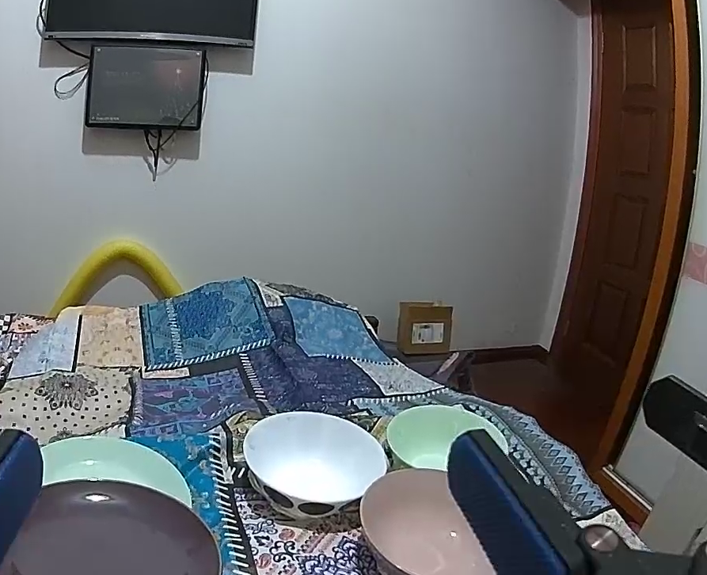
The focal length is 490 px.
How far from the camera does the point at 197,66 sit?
1.47 meters

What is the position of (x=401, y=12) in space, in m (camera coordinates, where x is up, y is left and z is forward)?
(1.122, -0.248, 1.782)

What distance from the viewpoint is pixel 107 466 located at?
442 mm

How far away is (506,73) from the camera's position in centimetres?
206.5

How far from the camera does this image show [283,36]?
5.339 ft

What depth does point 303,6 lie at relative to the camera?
63.86 inches

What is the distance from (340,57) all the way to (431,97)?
0.43 metres

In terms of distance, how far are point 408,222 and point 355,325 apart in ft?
3.49

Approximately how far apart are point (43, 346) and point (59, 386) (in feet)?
0.61

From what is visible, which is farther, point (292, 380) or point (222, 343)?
point (222, 343)

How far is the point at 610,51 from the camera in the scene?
2046 mm

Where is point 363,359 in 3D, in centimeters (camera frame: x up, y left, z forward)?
(-14.0, -2.2, 95.9)

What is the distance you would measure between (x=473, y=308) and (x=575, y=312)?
57.9 centimetres

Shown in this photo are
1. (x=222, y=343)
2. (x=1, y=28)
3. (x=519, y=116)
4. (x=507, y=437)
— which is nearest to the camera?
(x=507, y=437)

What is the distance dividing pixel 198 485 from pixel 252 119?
1486 millimetres

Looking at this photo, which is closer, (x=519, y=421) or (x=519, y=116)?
(x=519, y=421)

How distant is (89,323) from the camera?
3.026 ft

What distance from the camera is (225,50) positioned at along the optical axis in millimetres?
1557

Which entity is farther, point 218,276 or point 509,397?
point 509,397

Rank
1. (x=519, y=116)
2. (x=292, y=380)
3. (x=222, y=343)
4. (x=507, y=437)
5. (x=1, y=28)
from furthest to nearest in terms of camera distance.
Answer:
(x=519, y=116), (x=1, y=28), (x=222, y=343), (x=292, y=380), (x=507, y=437)

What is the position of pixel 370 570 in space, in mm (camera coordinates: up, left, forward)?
(-246, -27, 378)

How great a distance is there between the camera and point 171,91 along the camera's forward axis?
1456 millimetres

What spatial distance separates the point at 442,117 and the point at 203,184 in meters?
1.05
